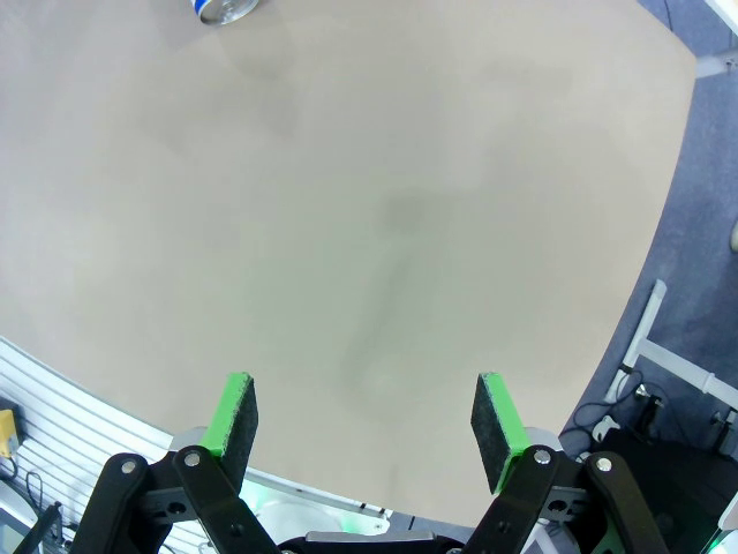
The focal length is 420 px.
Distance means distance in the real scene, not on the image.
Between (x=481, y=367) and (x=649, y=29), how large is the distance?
0.40m

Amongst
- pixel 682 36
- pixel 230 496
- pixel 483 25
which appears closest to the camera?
pixel 230 496

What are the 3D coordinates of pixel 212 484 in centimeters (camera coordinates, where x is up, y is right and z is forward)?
(-4.4, -3.5, 8.1)

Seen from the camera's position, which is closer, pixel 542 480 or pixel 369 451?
pixel 542 480

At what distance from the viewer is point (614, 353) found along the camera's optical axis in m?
1.32

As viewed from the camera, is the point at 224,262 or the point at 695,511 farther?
the point at 695,511

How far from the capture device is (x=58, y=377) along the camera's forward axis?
46.6 cm

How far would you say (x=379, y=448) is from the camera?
0.37 m

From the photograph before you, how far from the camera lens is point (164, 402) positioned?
0.35m

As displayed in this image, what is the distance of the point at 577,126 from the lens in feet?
1.08

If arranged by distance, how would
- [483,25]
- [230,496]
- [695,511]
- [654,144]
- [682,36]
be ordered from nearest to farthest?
[230,496] → [483,25] → [654,144] → [695,511] → [682,36]

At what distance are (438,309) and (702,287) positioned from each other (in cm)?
160.3

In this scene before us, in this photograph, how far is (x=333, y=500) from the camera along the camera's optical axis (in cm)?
44.6

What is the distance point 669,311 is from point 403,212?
58.89 inches

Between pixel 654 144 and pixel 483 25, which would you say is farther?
pixel 654 144

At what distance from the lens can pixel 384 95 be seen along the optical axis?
315 mm

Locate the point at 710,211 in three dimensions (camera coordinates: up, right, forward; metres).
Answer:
(0.290, 1.356, 1.251)

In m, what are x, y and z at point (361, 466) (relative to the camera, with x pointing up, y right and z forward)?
(-0.175, -0.008, 0.376)

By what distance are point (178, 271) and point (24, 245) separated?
18.4cm

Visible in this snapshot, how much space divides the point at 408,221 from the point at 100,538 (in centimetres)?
30.5

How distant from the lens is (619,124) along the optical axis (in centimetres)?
33.1

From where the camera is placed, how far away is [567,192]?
339 millimetres

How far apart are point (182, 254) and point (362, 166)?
0.17 meters
